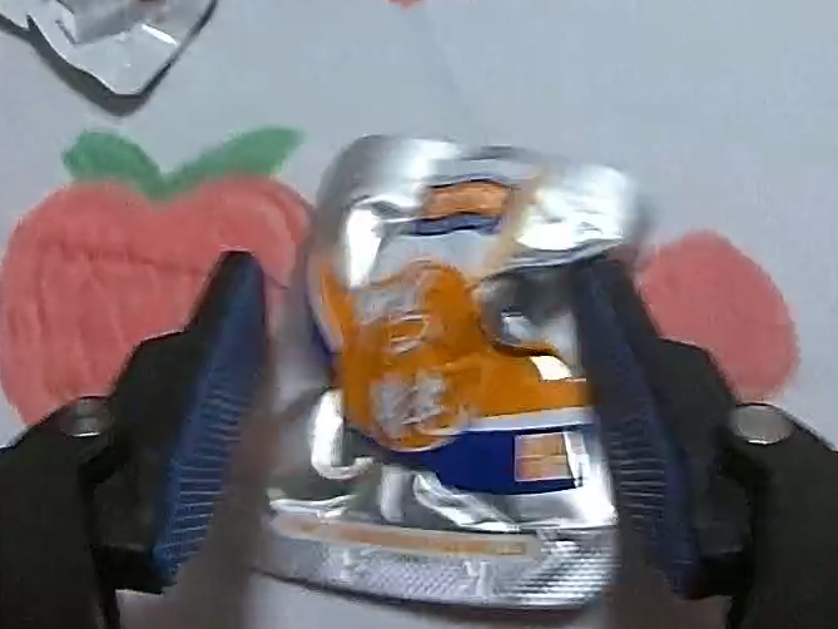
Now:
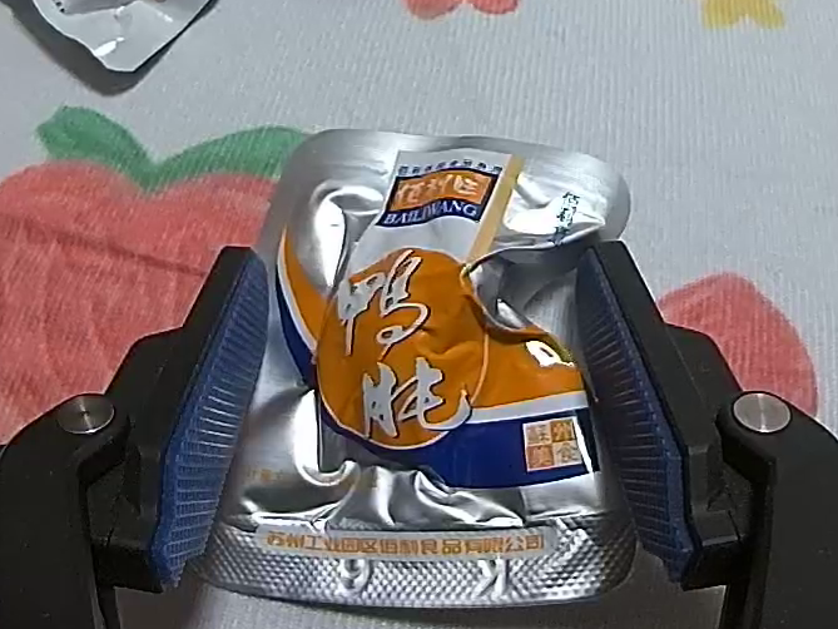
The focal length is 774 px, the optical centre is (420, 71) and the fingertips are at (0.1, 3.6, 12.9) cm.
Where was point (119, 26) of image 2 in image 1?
[124, 51]
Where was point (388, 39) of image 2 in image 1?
[370, 30]
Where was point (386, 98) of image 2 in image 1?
[370, 89]
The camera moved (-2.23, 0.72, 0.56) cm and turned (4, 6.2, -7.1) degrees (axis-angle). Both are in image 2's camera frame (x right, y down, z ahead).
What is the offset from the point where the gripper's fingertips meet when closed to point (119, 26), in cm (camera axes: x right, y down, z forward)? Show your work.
In image 1: (124, 51)
Lens distortion: small
With the camera's turn undone = (124, 51) rotated by (-4, -6.2, 7.1) degrees = (26, 62)
Parallax in x = 26 - 119 = -93 px
Pixels from centre = 26 - 420 = -394 px
Depth = (focal length * move right - pixels from centre * move ahead) / parallax = (774 * (-2.23) - (-394) * 0.56) / (-93) = (-1726.02 - (-220.64)) / (-93) = -1505.38 / (-93) = 16.2 cm
Right of the camera: about -6.7 cm
Down from the camera: about -1.0 cm
Offset = (right, down, depth) - fingertips = (-6.7, -1.0, 16.2) - (0.1, 3.6, 12.9) = (-6.8, -4.6, 3.3) cm
Between the fingers? no
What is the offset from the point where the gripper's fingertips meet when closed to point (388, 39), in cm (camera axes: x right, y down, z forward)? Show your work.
In image 1: (370, 30)
Lens distortion: small
With the camera's turn undone = (370, 30) rotated by (-4, -6.2, 7.1) degrees = (287, 73)
Parallax in x = 287 - 388 = -101 px
Pixels from centre = 287 - 420 = -133 px
Depth = (focal length * move right - pixels from centre * move ahead) / parallax = (774 * (-2.23) - (-133) * 0.56) / (-101) = (-1726.02 - (-74.48)) / (-101) = -1651.54 / (-101) = 16.4 cm
Right of the camera = (x - centre x) * depth / focal length = (388 - 420) * 16.4 / 774 = -0.7 cm
Down from the camera = (y - centre y) * depth / focal length = (39 - 71) * 16.4 / 774 = -0.7 cm
Offset = (right, down, depth) - fingertips = (-0.7, -0.7, 16.4) - (0.1, 3.6, 12.9) = (-0.8, -4.3, 3.5) cm
Between the fingers? no
